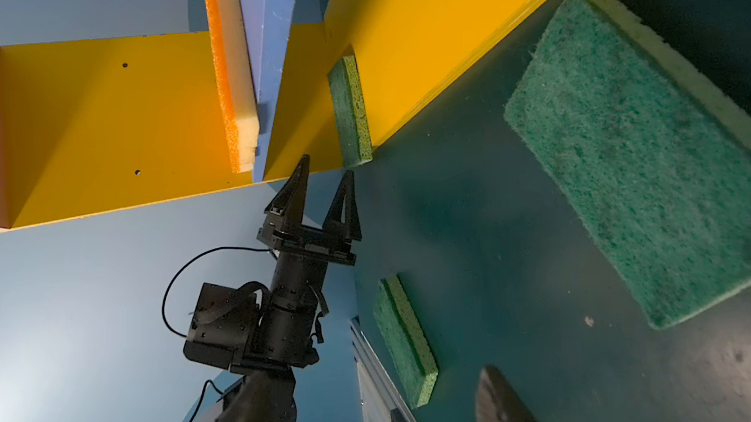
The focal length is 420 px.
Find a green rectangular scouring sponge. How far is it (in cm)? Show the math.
Position in the image: (344, 74)
Edges: (340, 59), (359, 164)
Size in pixels = sqrt((359 - 340)^2 + (164 - 59)^2) = 107 px
Real size ≈ 11.7 cm
Depth = focal length * real size / size in pixels = 420 * 11.7 / 107 = 45.9 cm
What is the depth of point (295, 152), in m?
0.543
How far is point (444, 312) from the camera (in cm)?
38.8
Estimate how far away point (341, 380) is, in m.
0.799
